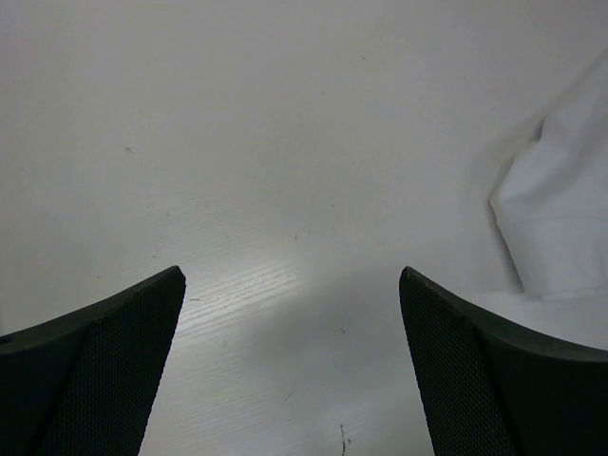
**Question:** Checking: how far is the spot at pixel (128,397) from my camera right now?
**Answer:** 10.2 cm.

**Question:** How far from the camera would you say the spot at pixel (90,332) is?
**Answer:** The camera is 8.5 cm from the spot at pixel (90,332).

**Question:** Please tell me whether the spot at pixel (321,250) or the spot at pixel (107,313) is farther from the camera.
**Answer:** I'd go with the spot at pixel (321,250).

